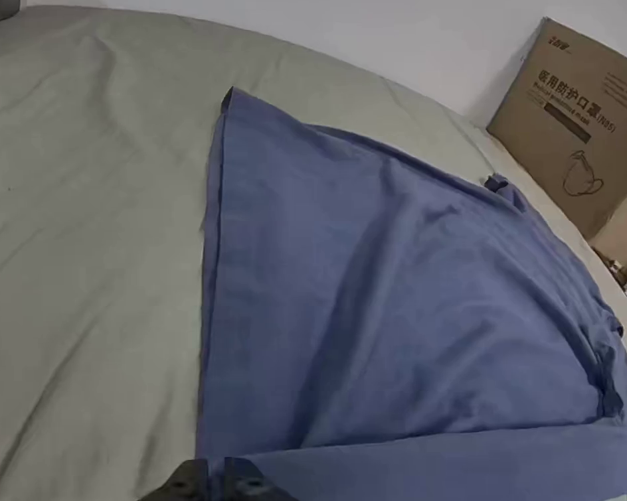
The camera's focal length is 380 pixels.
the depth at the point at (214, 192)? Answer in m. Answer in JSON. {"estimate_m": 0.272}
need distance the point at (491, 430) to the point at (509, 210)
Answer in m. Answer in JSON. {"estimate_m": 0.428}
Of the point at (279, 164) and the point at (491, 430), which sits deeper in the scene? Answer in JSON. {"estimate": "point at (279, 164)"}
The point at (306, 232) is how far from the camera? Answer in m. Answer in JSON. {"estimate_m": 0.281}
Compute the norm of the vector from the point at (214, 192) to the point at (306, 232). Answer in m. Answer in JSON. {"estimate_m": 0.074}
